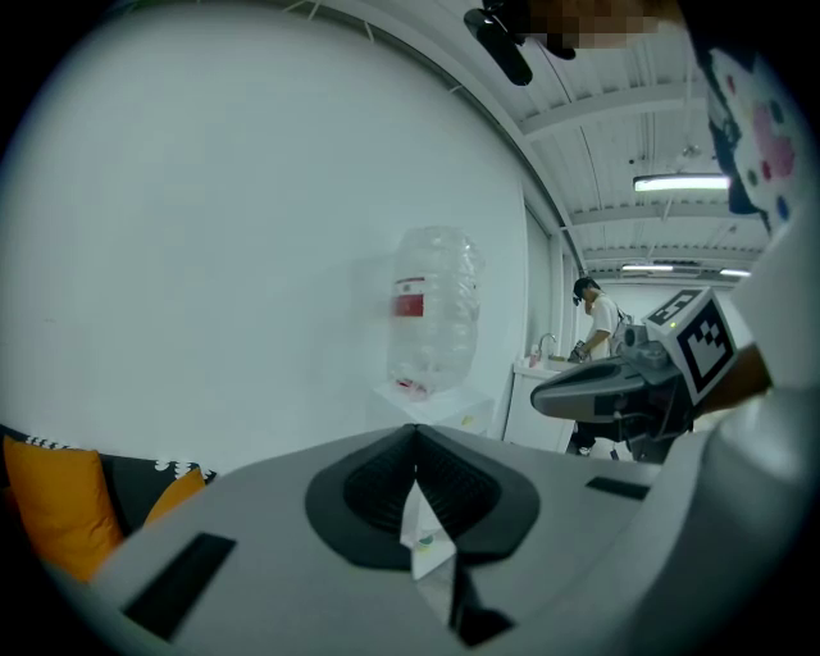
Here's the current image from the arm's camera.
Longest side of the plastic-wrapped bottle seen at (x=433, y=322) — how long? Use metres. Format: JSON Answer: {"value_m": 0.465}
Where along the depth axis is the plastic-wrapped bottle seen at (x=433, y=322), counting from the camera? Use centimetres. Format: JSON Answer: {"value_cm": 47.8}
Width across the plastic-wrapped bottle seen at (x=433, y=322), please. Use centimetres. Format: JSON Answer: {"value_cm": 23.7}
